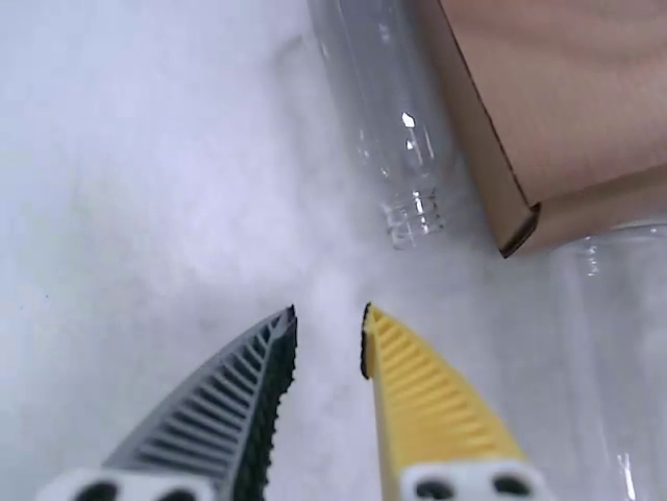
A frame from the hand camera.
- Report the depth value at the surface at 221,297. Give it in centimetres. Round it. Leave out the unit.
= 19
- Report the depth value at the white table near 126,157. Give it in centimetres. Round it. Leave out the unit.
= 22
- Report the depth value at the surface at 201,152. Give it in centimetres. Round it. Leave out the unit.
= 21
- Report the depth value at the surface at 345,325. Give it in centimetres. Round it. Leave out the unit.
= 18
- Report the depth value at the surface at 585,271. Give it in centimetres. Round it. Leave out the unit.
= 17
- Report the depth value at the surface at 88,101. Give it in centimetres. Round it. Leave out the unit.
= 23
